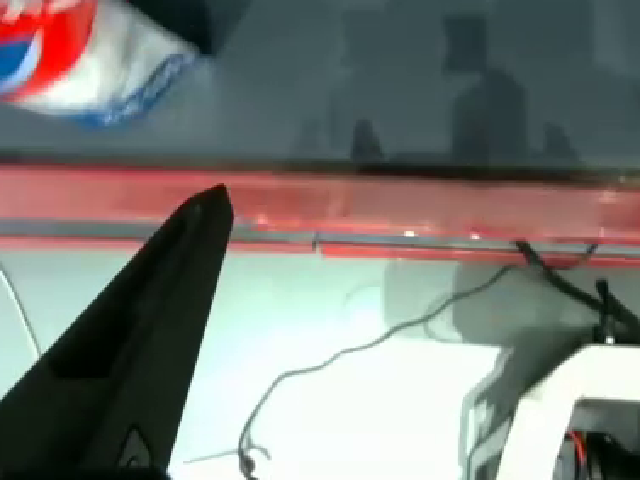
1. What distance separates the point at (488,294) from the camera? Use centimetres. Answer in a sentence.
I'd estimate 109.8 cm.
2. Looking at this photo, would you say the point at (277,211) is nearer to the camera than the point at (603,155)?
No
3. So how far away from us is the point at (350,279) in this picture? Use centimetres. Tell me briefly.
Roughly 115.6 cm.
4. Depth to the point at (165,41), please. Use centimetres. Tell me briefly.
23.5 cm from the camera.
